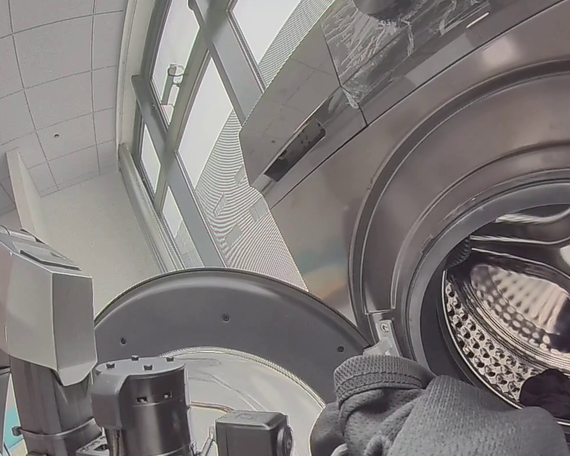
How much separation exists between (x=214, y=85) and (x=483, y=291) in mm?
1857

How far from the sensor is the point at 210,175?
2.241 m

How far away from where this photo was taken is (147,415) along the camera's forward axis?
14.1cm

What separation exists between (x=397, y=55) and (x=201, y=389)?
357 mm

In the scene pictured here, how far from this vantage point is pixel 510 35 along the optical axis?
0.440 feet

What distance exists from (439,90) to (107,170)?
4597mm

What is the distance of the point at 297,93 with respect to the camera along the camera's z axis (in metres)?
0.296

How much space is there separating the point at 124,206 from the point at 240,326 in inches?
159.02

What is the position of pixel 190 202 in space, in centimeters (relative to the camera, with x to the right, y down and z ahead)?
(-82.9, -23.0, 269.8)

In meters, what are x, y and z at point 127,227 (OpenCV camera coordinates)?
(-1.970, -0.063, 3.700)

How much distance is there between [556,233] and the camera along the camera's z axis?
33.3 centimetres

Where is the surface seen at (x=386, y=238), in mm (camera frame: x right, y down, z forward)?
(95, 8, 273)

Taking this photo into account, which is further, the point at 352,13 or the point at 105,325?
the point at 105,325

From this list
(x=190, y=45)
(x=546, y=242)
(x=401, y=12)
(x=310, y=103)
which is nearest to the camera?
(x=401, y=12)

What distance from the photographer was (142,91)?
281.5 centimetres

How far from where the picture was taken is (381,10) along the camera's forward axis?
0.192 meters

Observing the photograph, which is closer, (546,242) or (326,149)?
(326,149)

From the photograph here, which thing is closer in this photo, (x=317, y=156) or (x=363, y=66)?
(x=363, y=66)

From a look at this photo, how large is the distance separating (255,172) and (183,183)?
8.230 ft

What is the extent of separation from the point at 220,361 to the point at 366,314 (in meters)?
0.173

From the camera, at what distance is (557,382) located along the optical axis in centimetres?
27.8

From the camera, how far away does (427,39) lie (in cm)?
17.6

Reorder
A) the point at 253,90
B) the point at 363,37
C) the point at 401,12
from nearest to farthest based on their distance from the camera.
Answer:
the point at 401,12, the point at 363,37, the point at 253,90
